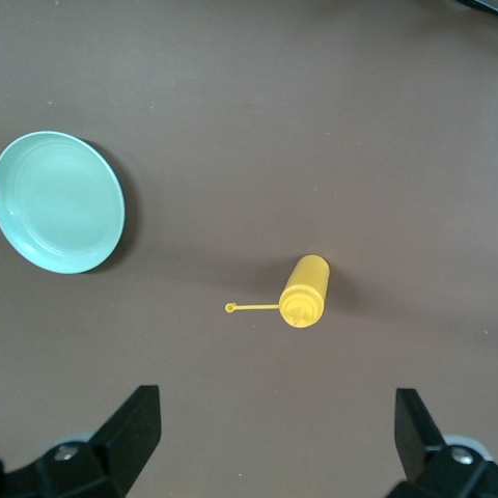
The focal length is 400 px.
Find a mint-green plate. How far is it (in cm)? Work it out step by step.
Location: (57, 194)
Edge pixels: (5, 150), (109, 253)
Span in pixels = √((109 − 5)² + (253 − 150)²) = 146 px
Real span ≈ 19.6 cm
Distance = focal length × real span / span in pixels = 400 × 19.6 / 146 = 53.7 cm
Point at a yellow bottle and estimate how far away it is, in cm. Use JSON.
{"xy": [301, 303], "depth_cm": 41.4}
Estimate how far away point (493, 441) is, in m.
0.59
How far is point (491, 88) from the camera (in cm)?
48.4
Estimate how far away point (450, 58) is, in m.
0.48
